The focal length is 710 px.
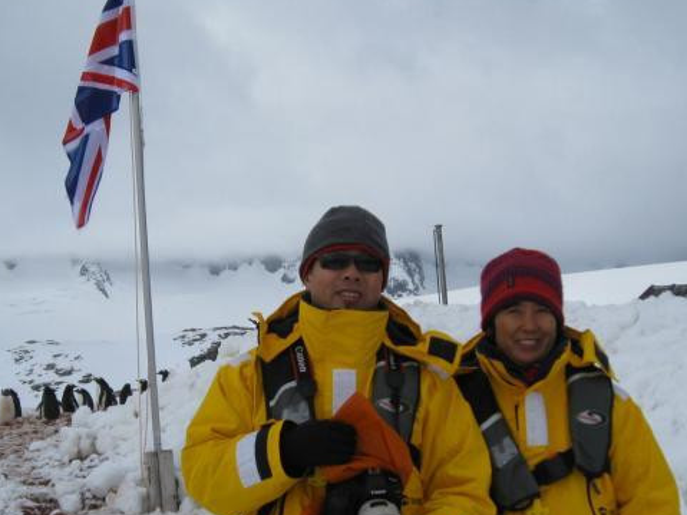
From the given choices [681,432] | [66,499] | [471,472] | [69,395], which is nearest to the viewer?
[471,472]

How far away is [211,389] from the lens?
7.60 feet

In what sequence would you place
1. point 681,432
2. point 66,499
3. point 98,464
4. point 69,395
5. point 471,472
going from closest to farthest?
point 471,472 → point 681,432 → point 66,499 → point 98,464 → point 69,395

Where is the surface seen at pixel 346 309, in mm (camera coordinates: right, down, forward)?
(8, 170, 2313)

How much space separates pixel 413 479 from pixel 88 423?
1117 centimetres

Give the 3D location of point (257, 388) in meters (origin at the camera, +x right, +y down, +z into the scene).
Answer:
(-0.28, 0.42, 2.25)

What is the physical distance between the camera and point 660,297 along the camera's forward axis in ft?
30.1

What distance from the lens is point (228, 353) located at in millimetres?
11948

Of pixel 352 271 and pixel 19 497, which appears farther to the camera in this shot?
pixel 19 497

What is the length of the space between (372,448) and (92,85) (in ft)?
26.1

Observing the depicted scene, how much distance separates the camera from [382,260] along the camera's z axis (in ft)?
8.06

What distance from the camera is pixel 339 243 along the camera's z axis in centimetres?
235

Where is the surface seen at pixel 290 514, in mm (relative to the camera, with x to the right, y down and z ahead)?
(-157, 759, 2064)

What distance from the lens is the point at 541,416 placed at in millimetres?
2395

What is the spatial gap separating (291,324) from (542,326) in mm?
872

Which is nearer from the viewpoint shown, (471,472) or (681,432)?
(471,472)

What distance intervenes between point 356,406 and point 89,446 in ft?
33.6

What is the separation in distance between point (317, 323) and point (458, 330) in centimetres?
878

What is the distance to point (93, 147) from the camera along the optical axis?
8.98 metres

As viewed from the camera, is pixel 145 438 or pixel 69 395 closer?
pixel 145 438

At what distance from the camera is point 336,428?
196 cm

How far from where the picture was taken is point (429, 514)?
6.78 ft

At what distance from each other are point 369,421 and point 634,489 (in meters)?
0.98
